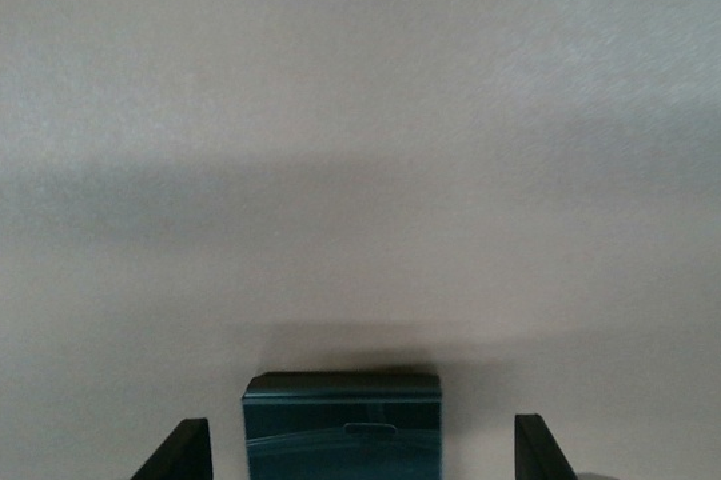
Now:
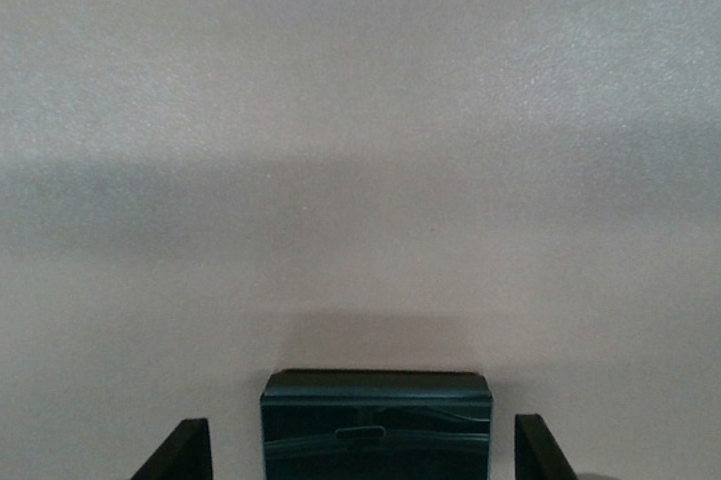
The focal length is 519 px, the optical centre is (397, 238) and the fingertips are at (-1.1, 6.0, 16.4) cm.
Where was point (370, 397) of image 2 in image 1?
[341, 396]
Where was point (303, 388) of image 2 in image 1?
[282, 389]
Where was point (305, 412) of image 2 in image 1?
[283, 411]
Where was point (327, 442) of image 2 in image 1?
[306, 439]
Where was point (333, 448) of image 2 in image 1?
[310, 445]
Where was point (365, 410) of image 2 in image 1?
[334, 408]
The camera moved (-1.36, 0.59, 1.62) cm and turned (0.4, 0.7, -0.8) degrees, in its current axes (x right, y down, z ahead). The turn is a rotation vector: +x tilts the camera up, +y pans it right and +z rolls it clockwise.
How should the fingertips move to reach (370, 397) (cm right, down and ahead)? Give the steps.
In image 1: (341, 396)
Lens distortion: small
Without the rotation = (341, 396) rotated by (-0.4, -0.7, 0.8) degrees = (332, 399)
Parallax in x = 332 - 370 = -38 px
Pixels from centre = 332 - 397 = -65 px
Depth = (focal length × move right - pixels from centre × move ahead) / parallax = (519 × (-1.36) - (-65) × 1.62) / (-38) = (-705.84 - (-105.3)) / (-38) = -600.54 / (-38) = 15.8 cm
Right of the camera = (x - centre x) × depth / focal length = (370 - 397) × 15.8 / 519 = -0.8 cm
Down from the camera = (y - centre y) × depth / focal length = (397 - 238) × 15.8 / 519 = 4.8 cm
Offset = (right, down, depth) - fingertips = (-0.8, 4.8, 15.8) - (-1.1, 6.0, 16.4) = (0.3, -1.2, -0.6) cm
If I closed now, would that point be between the fingertips? maybe
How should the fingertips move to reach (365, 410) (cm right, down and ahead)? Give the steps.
In image 1: (334, 408)
Lens distortion: small
Without the rotation = (334, 408) rotated by (-0.4, -0.7, 0.8) degrees = (325, 411)
Parallax in x = 325 - 365 = -40 px
Pixels from centre = 325 - 397 = -72 px
Depth = (focal length × move right - pixels from centre × move ahead) / parallax = (519 × (-1.36) - (-72) × 1.62) / (-40) = (-705.84 - (-116.64)) / (-40) = -589.2 / (-40) = 14.7 cm
Right of the camera = (x - centre x) × depth / focal length = (365 - 397) × 14.7 / 519 = -0.9 cm
Down from the camera = (y - centre y) × depth / focal length = (410 - 238) × 14.7 / 519 = 4.9 cm
Offset = (right, down, depth) - fingertips = (-0.9, 4.9, 14.7) - (-1.1, 6.0, 16.4) = (0.2, -1.1, -1.7) cm
If I closed now, would that point be between the fingertips? maybe
